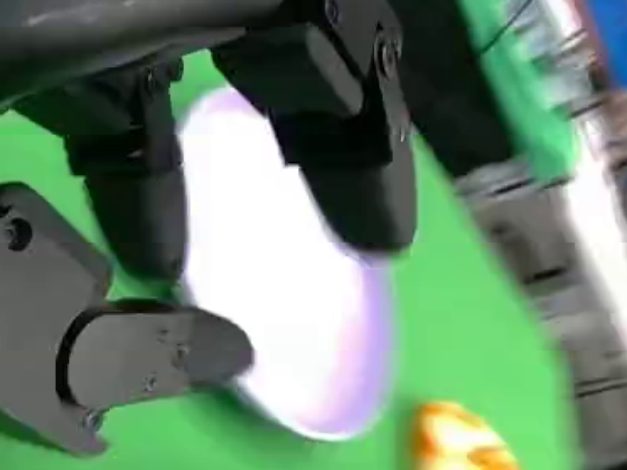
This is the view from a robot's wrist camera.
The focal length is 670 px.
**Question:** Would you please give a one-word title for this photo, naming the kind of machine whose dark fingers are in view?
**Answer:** Robot

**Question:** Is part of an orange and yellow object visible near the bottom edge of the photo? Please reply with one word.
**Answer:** Yes

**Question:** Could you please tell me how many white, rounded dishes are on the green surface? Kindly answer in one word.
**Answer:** One

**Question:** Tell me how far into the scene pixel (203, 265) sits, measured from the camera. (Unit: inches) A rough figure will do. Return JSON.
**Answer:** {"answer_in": 13}

